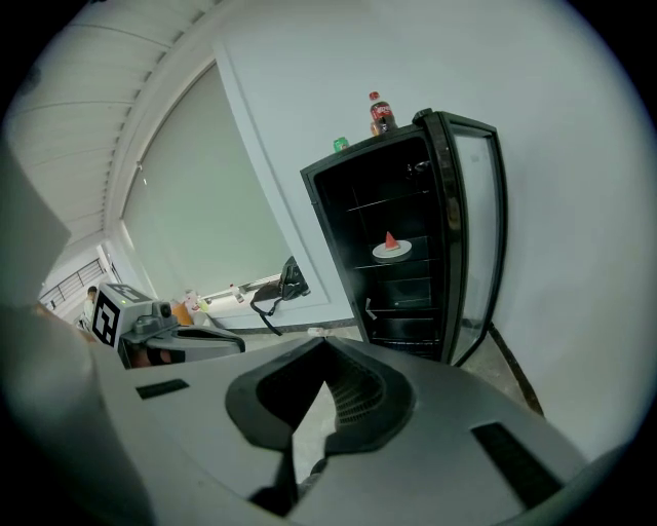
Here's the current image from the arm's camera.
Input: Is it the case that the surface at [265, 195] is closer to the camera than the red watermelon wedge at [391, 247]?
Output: No
